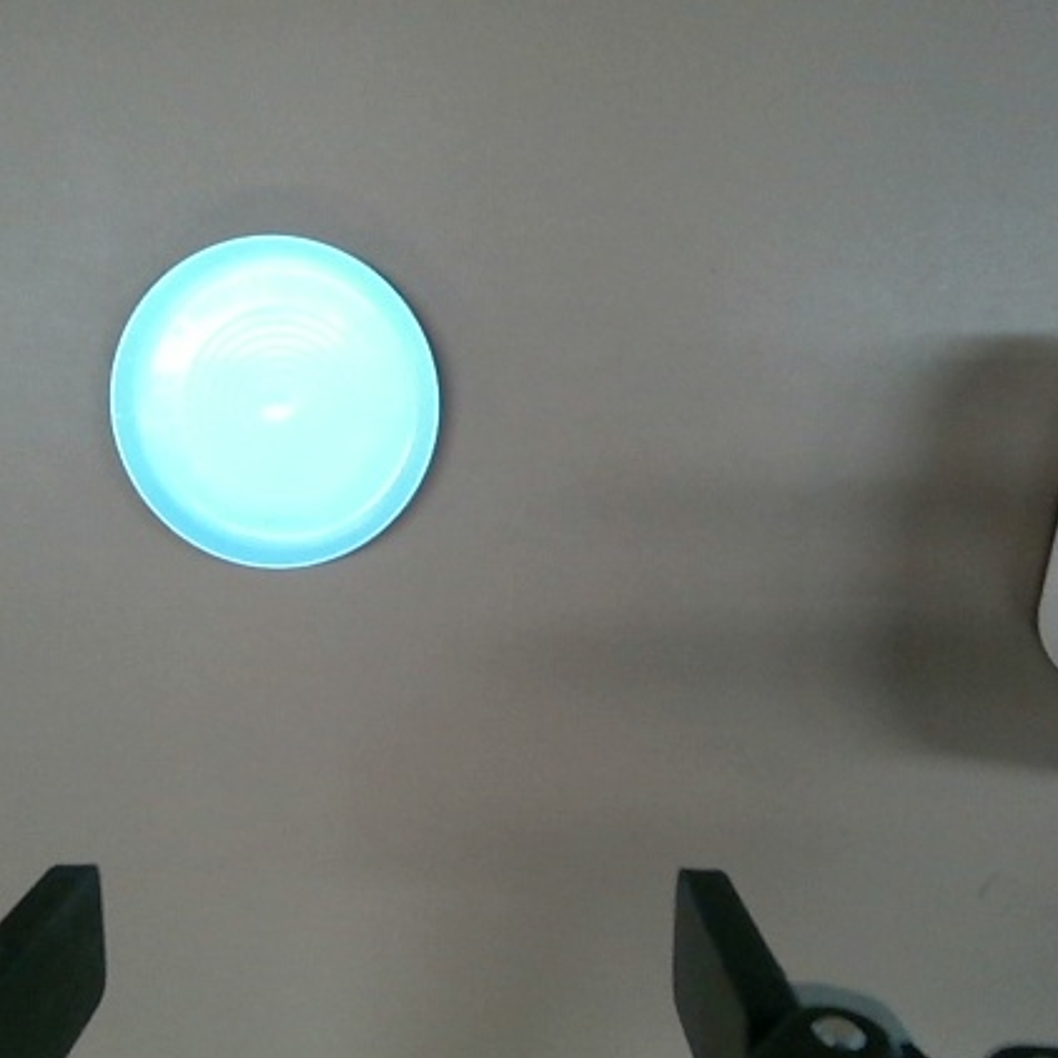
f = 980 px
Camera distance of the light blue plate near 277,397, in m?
~0.559 meters
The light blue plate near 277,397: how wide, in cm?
~18.8 centimeters
